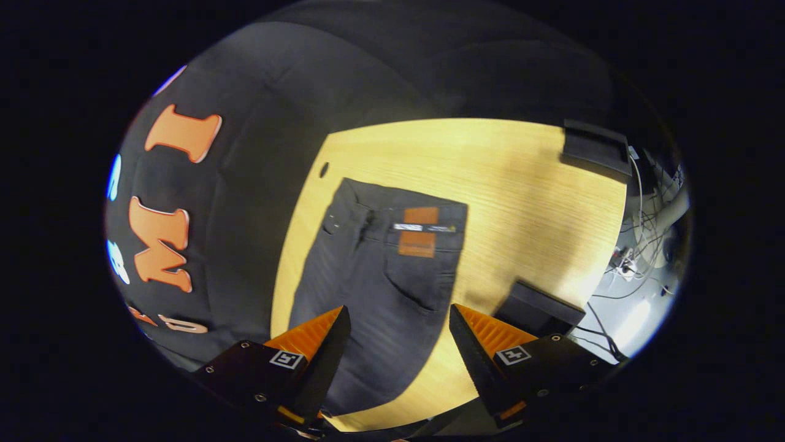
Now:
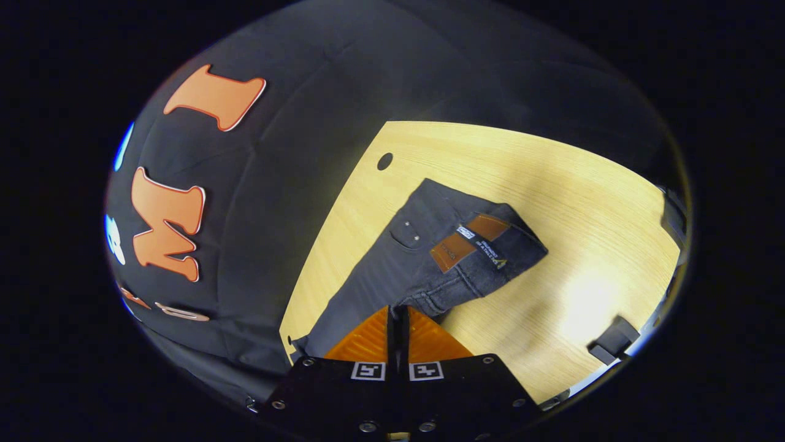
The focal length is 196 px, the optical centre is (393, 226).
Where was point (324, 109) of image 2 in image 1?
[272, 134]
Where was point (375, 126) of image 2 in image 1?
[319, 140]
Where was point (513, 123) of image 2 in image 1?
[449, 113]
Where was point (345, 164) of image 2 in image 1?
[297, 177]
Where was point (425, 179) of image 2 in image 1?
[344, 178]
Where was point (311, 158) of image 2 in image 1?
[267, 176]
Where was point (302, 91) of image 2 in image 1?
[252, 122]
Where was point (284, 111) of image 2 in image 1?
[240, 141]
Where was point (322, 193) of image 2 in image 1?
[282, 204]
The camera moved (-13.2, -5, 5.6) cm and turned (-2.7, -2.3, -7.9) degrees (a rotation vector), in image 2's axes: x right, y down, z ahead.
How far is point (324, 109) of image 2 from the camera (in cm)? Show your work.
In image 1: (272, 134)
Lens distortion: too large to triangulate
Depth ≈ 40.5 cm
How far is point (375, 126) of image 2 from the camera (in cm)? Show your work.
In image 1: (319, 140)
Lens distortion: too large to triangulate
Depth ≈ 53.2 cm
